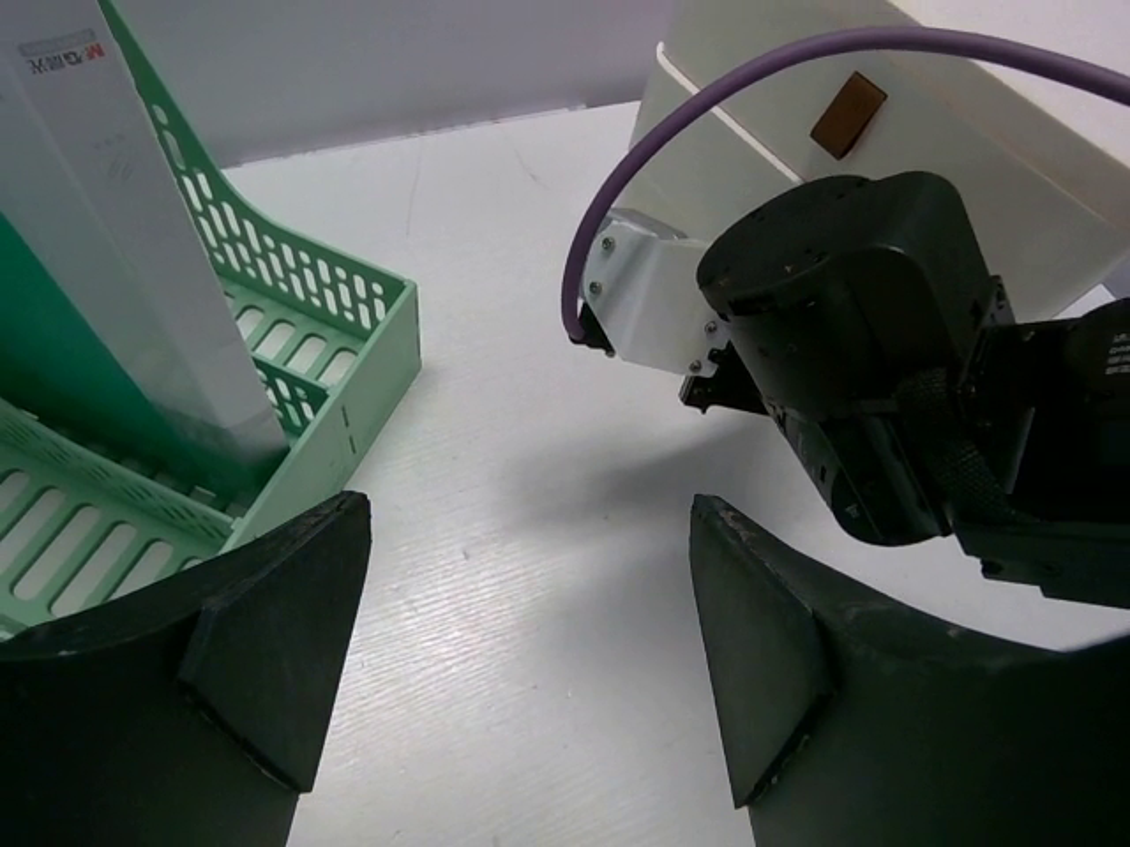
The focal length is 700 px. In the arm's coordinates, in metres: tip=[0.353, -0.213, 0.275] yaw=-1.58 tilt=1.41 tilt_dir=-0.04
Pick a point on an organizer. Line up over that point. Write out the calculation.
Organizer: at (96, 524)
Spot straight below the gripper: (462, 698)
Gap right in the picture ≈ -0.211 m
Gap up in the picture ≈ 0.083 m
Picture right, in the arm's axes = (cos(yaw), sin(yaw)) = (cos(-1.58), sin(-1.58)) = (-0.009, -1.000)
Picture up, in the arm's axes = (-sin(yaw), cos(yaw)) = (1.000, -0.009)
Move = gap right × picture right + gap up × picture up = -0.211 × (-0.009, -1.000) + 0.083 × (1.000, -0.009) = (0.085, 0.210) m
New position = tip + move = (0.353, -0.213) + (0.085, 0.210) = (0.438, -0.003) m
Distance to move = √(0.085² + 0.210²) = 0.227 m
Lined up before the move (within 0.02 m)? 0.227 ≥ 0.02, so no
